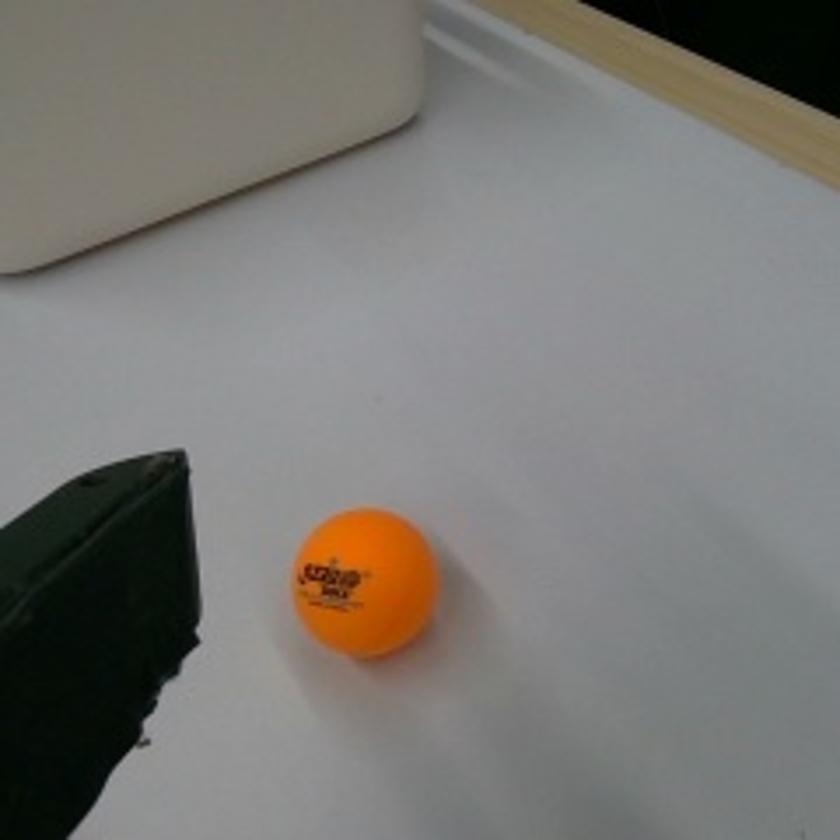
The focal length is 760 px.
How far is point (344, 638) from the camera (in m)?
0.196
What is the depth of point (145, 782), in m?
0.199
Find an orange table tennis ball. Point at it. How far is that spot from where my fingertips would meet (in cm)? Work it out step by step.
Where the fingertips would meet: at (549, 464), depth ≈ 11.2 cm
Orange table tennis ball: at (362, 565), depth ≈ 19.5 cm
Forward = object depth − fingertip depth = 19.5 − 11.2 = 8.3 cm
Right of the fingertips ≈ -4.1 cm
Down from the fingertips ≈ 3.1 cm
Straight-line distance = √(forward² + right² + down²) = √(8.3² + (-4.1)² + 3.1²) = 9.8 cm
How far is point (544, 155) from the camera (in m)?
0.390
